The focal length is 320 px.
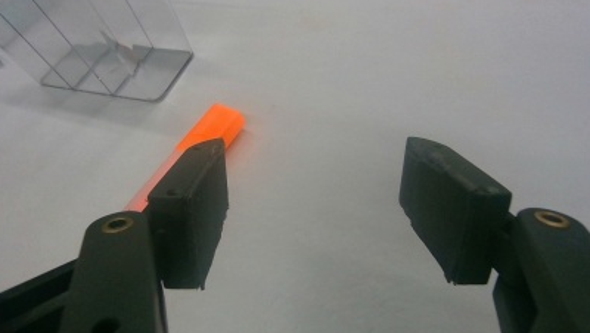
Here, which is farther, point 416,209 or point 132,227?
point 416,209

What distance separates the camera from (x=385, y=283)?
144 mm

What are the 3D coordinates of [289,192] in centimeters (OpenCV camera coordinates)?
(-0.3, 1.4, 17.7)

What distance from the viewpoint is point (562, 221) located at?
0.07m

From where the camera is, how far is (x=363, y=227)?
6.30 inches

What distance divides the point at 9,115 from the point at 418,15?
0.33m

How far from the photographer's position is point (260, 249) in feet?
0.53

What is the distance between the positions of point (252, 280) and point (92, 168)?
0.13 metres

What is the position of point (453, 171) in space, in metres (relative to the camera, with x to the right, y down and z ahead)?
(0.039, 0.001, 0.079)

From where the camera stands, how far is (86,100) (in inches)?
9.65

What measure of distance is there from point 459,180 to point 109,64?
22.0 cm

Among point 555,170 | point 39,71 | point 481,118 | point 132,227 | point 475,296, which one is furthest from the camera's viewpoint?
point 39,71

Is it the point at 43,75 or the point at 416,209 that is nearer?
the point at 416,209

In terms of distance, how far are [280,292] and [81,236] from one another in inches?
4.68

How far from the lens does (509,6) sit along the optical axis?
243 millimetres

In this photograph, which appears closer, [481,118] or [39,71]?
[481,118]

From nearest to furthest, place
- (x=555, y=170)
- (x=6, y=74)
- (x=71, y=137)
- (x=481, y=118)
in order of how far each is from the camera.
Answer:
1. (x=555, y=170)
2. (x=481, y=118)
3. (x=71, y=137)
4. (x=6, y=74)

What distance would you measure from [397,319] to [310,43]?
0.650 feet

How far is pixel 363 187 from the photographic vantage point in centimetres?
17.3

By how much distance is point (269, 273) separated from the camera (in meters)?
0.15

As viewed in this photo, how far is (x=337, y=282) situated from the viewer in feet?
0.48

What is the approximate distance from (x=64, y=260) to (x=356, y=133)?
17.8cm

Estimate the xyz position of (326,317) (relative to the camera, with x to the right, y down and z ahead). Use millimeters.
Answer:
(14, 66, 140)
